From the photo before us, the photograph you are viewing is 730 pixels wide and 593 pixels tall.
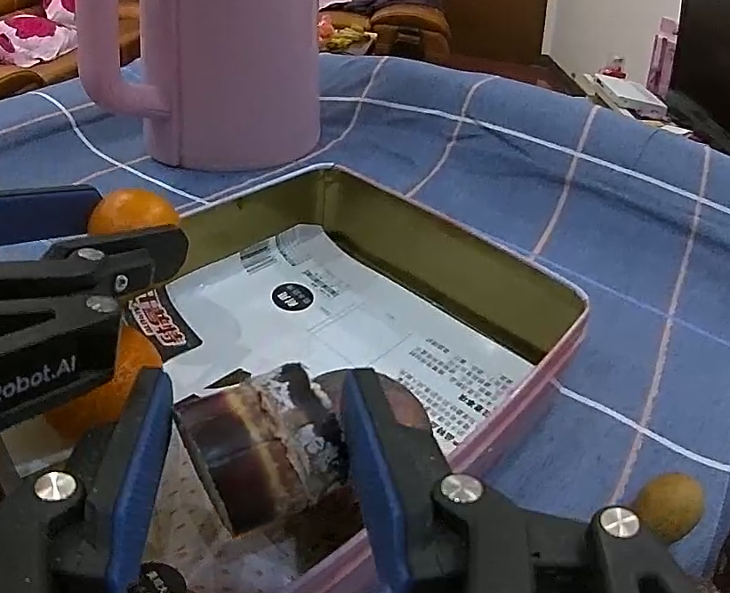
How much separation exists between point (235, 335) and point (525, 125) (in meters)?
0.250

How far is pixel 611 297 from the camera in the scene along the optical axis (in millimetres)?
281

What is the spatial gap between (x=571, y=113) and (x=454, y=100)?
88 mm

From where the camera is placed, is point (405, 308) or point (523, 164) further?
point (523, 164)

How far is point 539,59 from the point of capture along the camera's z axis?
4042mm

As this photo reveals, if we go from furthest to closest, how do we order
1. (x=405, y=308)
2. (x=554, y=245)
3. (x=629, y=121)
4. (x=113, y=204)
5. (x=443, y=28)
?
(x=443, y=28), (x=629, y=121), (x=554, y=245), (x=405, y=308), (x=113, y=204)

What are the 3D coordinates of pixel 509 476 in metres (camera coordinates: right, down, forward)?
(0.055, 0.066, 0.189)

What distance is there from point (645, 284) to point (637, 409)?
10.0cm

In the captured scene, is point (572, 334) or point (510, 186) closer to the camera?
point (572, 334)

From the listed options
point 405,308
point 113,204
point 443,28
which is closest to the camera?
point 113,204

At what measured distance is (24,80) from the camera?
1.677 metres

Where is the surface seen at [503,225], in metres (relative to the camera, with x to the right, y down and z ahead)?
(0.086, -0.042, 0.328)

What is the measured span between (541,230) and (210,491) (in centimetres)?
27.0

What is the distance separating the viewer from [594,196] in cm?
32.8

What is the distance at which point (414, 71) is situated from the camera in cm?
40.9

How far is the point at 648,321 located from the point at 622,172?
0.108 metres

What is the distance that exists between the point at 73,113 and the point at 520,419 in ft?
1.300

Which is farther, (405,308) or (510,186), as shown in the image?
(510,186)

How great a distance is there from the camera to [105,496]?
0.072 metres

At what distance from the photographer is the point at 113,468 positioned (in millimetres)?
79

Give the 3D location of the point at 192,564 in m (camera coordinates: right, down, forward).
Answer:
(-0.048, 0.083, 0.147)

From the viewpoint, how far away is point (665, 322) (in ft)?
0.878

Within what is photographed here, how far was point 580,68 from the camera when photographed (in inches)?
129.85
